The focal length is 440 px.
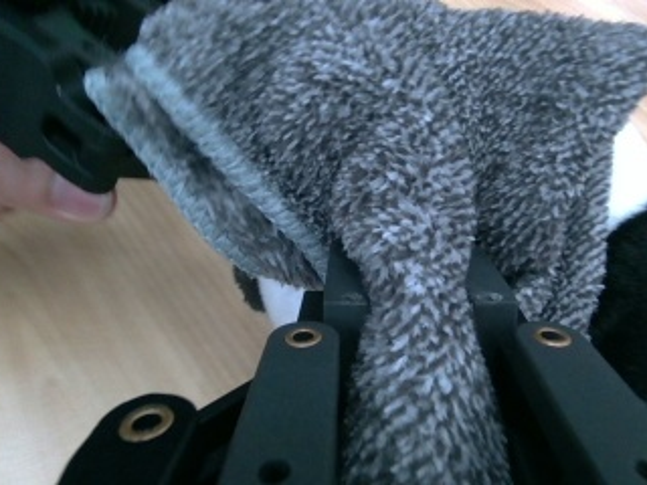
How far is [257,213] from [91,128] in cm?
4.8

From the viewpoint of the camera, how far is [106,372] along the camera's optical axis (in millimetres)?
198

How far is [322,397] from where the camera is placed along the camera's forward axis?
59 mm

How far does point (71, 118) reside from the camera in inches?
4.19

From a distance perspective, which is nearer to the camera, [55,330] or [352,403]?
[352,403]

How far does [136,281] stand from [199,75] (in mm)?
156

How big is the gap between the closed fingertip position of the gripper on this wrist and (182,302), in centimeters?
13.2

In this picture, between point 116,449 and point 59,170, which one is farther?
point 59,170

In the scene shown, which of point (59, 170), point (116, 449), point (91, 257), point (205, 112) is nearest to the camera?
point (116, 449)

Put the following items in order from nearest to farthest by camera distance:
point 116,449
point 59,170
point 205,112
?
1. point 116,449
2. point 205,112
3. point 59,170

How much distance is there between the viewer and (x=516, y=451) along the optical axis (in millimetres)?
61

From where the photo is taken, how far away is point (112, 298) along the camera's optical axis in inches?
8.44

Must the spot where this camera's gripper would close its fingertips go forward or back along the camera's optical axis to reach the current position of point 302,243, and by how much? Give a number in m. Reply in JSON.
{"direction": "back", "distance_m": 0.019}

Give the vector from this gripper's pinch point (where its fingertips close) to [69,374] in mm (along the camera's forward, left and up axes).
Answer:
(88, 128, -51)

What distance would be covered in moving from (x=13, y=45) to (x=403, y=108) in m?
0.085

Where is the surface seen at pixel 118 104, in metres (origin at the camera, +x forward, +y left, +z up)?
(0.094, 0.042, 0.028)

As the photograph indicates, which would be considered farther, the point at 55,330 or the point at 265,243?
the point at 55,330

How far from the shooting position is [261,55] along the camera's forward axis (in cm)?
8.6

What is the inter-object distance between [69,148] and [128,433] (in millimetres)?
81

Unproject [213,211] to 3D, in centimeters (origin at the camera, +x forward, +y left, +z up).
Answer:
(8.9, 2.1, 0.6)

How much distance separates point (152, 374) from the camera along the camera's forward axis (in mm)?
196

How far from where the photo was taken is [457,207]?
81mm

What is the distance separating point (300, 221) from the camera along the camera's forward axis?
0.091 metres

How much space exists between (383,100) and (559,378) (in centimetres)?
5.7

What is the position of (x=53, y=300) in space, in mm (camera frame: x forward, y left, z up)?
(216, 125, -27)

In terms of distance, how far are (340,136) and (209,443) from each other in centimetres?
5.7

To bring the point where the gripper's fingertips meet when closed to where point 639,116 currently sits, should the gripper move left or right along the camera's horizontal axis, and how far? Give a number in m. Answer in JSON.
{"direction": "right", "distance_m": 0.170}
